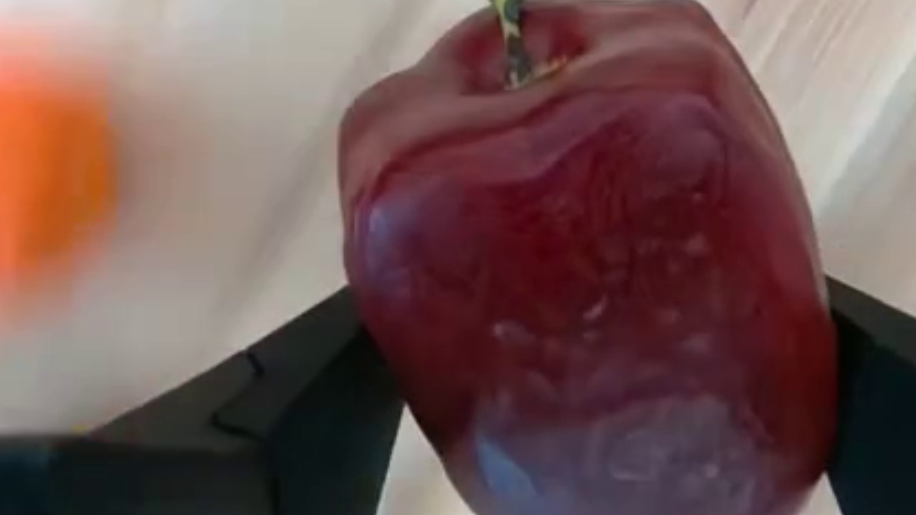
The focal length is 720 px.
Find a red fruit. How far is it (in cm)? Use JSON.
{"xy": [582, 256], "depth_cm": 7.2}
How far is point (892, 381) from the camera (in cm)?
7.7
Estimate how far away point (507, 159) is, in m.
0.072
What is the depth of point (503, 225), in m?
0.071
